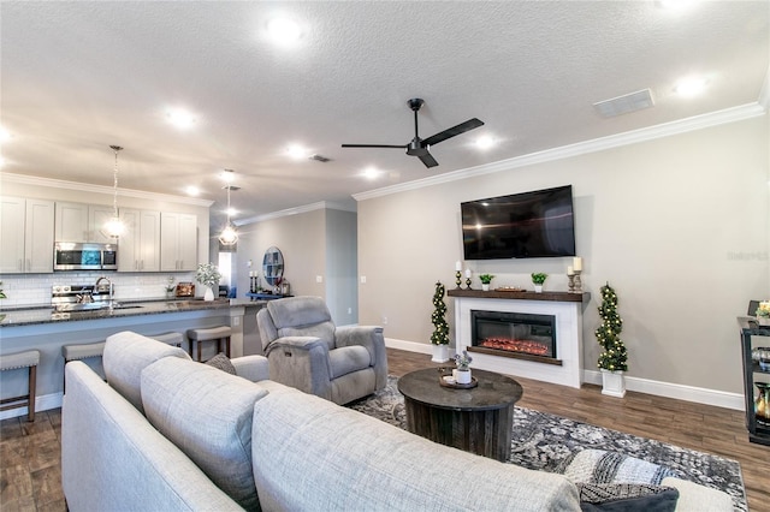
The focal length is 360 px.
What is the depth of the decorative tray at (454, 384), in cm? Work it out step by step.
Edge pixels: (439, 382), (478, 383)
Physical span ≈ 27.0 cm
Span in the image = √((478 − 439)² + (383 − 382)²) = 39 px
Distance from the camera = focal length × physical span / span in the image = 360 × 27.0 / 39 = 249.2 cm
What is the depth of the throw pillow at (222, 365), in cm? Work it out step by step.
Edge pixels: (205, 362), (236, 374)
Physical span ≈ 19.1 cm
Span in the image = √((236 − 205)² + (374 − 362)²) = 33 px
Distance from the camera = focal length × physical span / span in the image = 360 × 19.1 / 33 = 208.4 cm
